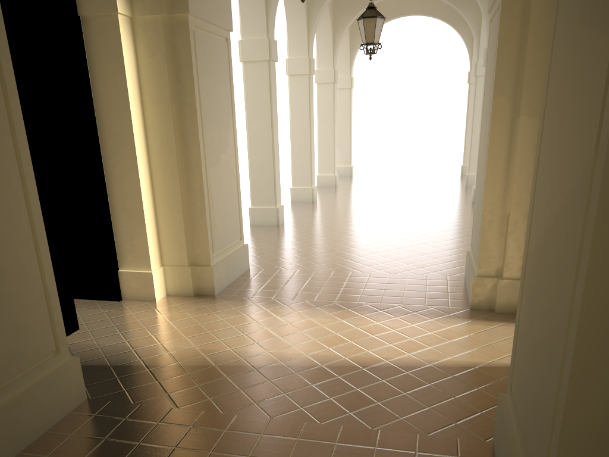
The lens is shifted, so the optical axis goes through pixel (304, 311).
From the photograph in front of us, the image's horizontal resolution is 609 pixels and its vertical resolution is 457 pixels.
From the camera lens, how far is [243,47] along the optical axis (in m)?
11.2

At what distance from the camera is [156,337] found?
239 inches

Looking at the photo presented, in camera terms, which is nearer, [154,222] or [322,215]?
[154,222]

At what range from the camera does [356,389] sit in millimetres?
4768

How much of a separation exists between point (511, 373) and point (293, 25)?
13.6 meters

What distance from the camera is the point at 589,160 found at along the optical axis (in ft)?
6.75

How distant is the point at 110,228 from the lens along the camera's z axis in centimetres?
702

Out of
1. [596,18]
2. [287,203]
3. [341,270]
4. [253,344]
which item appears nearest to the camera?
[596,18]

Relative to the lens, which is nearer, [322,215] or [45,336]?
[45,336]

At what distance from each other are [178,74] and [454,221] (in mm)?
7730

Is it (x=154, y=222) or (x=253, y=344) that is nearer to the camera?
(x=253, y=344)

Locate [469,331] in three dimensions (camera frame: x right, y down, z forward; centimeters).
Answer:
(190, 22, 599)

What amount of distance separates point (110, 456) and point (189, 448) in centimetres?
58

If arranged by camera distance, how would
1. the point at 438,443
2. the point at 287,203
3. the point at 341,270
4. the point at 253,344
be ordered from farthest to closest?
the point at 287,203 > the point at 341,270 > the point at 253,344 > the point at 438,443

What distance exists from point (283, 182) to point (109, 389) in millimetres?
17492

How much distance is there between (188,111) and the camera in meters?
6.71

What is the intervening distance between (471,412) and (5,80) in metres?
4.36

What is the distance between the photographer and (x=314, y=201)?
52.3 ft

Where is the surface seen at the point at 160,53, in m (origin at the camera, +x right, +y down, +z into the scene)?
(-1.78, -3.19, 6.44)

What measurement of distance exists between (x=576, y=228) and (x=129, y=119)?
583cm

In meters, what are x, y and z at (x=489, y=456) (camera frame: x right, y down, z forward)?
(1.34, 1.05, 3.78)

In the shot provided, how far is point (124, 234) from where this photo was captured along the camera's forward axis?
7.09 m

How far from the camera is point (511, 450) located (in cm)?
314
